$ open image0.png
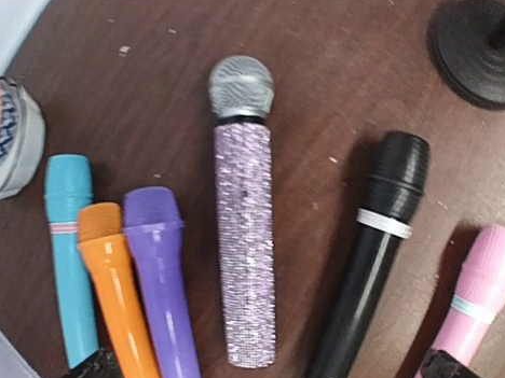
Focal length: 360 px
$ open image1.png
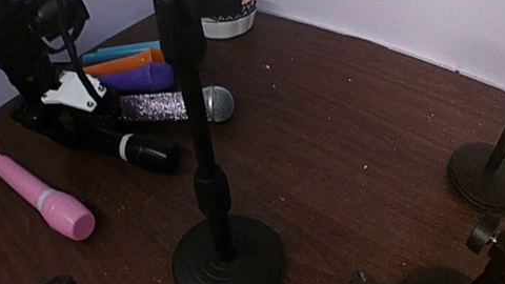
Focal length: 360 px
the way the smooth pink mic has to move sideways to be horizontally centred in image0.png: left.
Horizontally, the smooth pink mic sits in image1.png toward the left.
